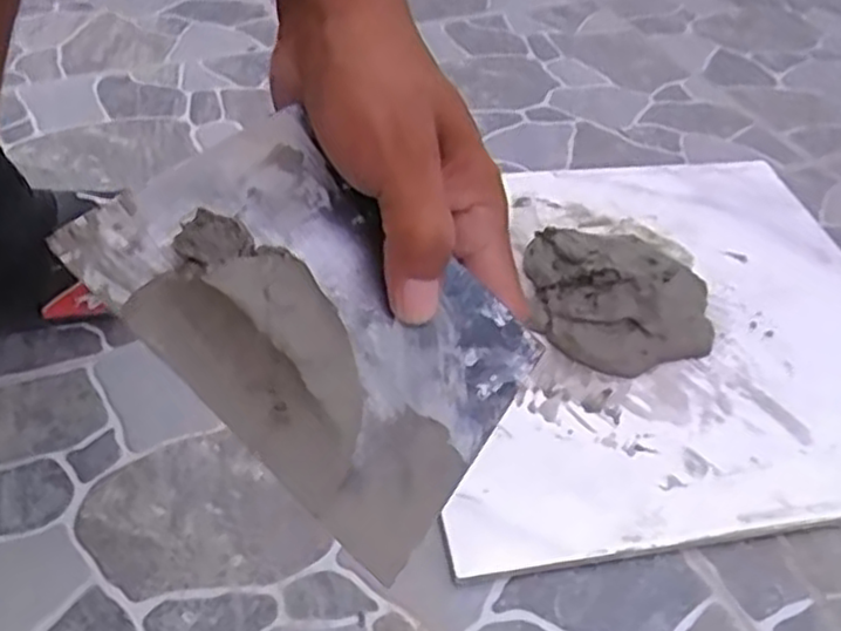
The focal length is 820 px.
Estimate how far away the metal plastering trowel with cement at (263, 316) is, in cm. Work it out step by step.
Edges: (56, 230), (399, 573)
Real size ≈ 15.0 cm
Size in pixels = √((399 - 56)² + (573 - 230)²) = 485 px
Depth = focal length × real size / size in pixels = 820 × 15.0 / 485 = 25.4 cm
